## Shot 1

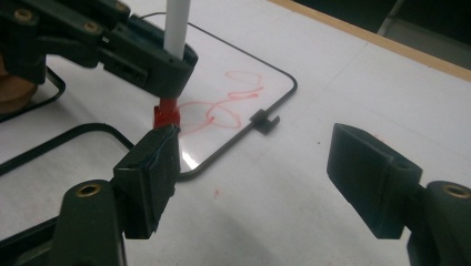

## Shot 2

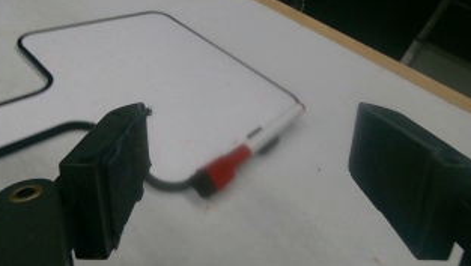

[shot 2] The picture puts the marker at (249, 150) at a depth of 22.6 cm.
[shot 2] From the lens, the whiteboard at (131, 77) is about 26.1 cm away.
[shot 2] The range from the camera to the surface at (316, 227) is 20.2 cm.
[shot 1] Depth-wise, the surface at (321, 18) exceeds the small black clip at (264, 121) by 22.5 cm.
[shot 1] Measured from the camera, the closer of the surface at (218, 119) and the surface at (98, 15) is the surface at (98, 15).
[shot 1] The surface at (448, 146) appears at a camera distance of 21.0 cm.
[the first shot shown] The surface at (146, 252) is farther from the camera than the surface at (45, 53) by 2.4 cm.
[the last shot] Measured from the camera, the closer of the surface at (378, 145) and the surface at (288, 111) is the surface at (378, 145).
